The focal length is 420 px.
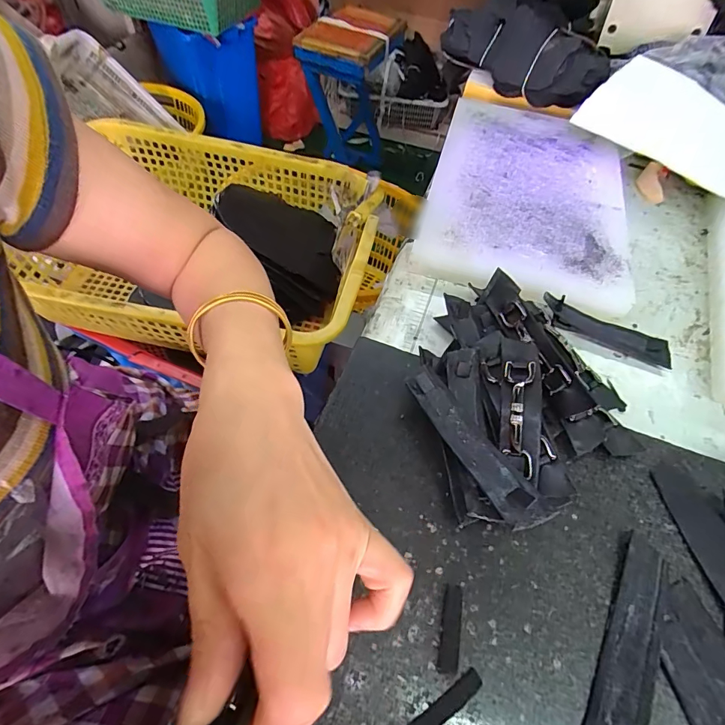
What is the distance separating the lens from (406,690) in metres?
0.206

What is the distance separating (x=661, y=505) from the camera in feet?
0.865

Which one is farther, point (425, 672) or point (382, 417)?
point (382, 417)

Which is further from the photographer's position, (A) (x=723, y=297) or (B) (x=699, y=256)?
(B) (x=699, y=256)

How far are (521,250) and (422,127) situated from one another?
5.672 ft

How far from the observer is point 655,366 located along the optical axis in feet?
1.142

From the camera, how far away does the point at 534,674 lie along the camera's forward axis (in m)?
0.213

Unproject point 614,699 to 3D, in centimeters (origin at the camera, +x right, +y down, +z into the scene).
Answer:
(12.3, 16.5, 20.5)

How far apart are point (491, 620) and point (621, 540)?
0.312 feet

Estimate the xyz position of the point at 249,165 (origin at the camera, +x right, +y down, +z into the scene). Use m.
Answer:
(-0.183, -0.320, 0.676)

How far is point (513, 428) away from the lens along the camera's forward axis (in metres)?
0.271

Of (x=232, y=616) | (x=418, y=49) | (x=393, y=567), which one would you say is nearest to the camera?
(x=232, y=616)

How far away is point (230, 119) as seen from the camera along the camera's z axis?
1648 mm

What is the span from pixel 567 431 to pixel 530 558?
3.42 inches

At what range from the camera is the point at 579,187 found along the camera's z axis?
0.441m

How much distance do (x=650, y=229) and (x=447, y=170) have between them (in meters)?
0.229

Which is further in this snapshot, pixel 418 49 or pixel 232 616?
pixel 418 49

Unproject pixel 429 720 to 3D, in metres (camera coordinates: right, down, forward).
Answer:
(0.032, 0.171, 0.199)

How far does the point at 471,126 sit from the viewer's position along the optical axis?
50.0cm

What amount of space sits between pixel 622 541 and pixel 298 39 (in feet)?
4.955

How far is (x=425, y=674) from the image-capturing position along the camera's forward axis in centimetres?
21.0

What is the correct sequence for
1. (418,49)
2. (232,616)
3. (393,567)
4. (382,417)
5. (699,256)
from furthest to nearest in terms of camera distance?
(418,49) > (699,256) > (382,417) > (393,567) > (232,616)

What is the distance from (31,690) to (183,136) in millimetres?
685
